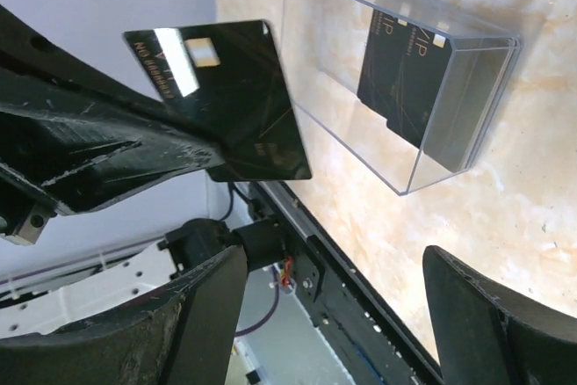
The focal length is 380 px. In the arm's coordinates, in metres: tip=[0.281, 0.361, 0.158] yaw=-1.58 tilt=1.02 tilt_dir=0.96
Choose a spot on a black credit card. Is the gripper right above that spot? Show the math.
Black credit card: pixel (211, 66)
Going straight down, the gripper lands at: (526, 184)
Error right in the image ~ -0.047 m
Error up in the image ~ 0.068 m
Image right, in the arm's axes = (cos(yaw), sin(yaw)) = (cos(-1.58), sin(-1.58)) = (-0.009, -1.000)
Image up, in the arm's axes = (-sin(yaw), cos(yaw)) = (1.000, -0.009)
Move = error right * image right + error up * image up = -0.047 * (-0.009, -1.000) + 0.068 * (1.000, -0.009) = (0.068, 0.046) m
Target = tip + move = (0.281, 0.361) + (0.068, 0.046) = (0.349, 0.407) m
Distance to move = sqrt(0.068**2 + 0.046**2) = 0.082 m
Lined up (within 0.02 m)? 0.082 >= 0.02, so no
